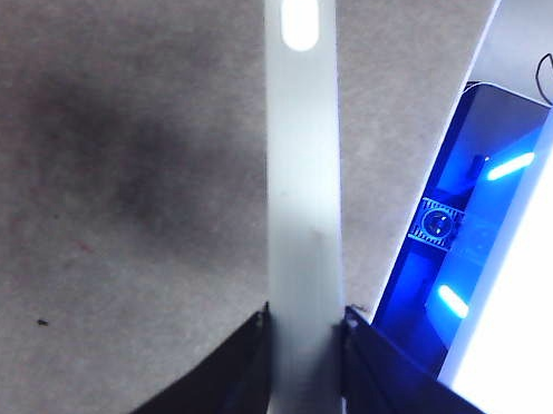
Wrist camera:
**What's the z-distance of the surface at <173, 259> from the camera (centimetres)? Format: JSON**
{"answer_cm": 25.5}

**How much distance separates the camera from the surface at <254, 81> (centimetres)? Format: JSON**
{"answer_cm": 25.3}

**Depth to the surface at <348, 60>, please. Report lengths in centimetres. Format: JSON**
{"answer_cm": 25.0}

